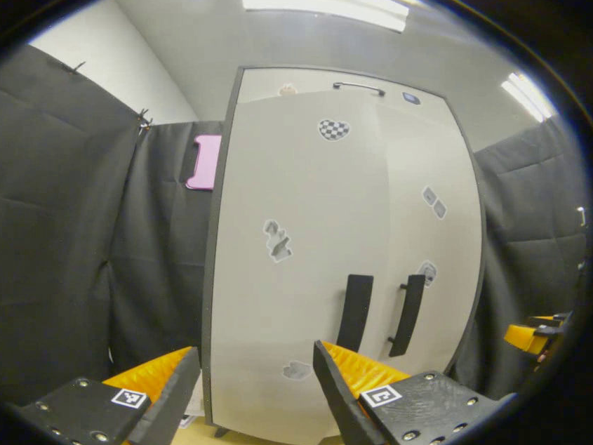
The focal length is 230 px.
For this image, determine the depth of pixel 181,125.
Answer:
103.5 centimeters
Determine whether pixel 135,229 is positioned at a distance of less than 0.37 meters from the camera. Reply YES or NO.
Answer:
NO
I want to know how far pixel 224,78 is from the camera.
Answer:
191.3 centimeters
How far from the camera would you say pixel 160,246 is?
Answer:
86.9 centimeters
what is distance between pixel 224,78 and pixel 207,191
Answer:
193.3 centimeters
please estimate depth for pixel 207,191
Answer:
96.9 centimeters
